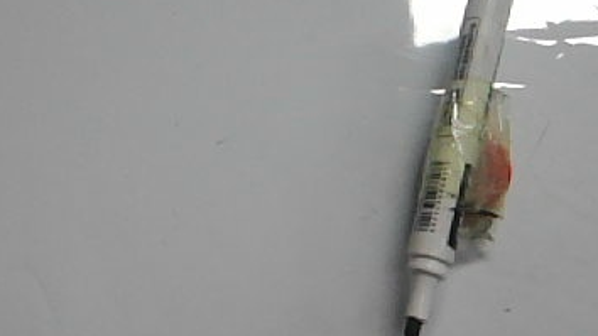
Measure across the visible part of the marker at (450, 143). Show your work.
Real size ≈ 1.6 cm
Endpoints: (431, 139), (481, 152)
Apparent size = √((481 − 431)² + (152 − 139)²) = 52 px
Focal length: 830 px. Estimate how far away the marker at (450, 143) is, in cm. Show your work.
Distance = focal length × real size ÷ apparent size = 830 × 1.6 ÷ 52 = 25.5 cm
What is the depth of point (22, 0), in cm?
32.0
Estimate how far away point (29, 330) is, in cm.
27.8
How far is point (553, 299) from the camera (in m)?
0.272
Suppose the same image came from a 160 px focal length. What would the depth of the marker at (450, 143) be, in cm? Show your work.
Distance = focal length × real size ÷ apparent size = 160 × 1.6 ÷ 52 = 4.9 cm
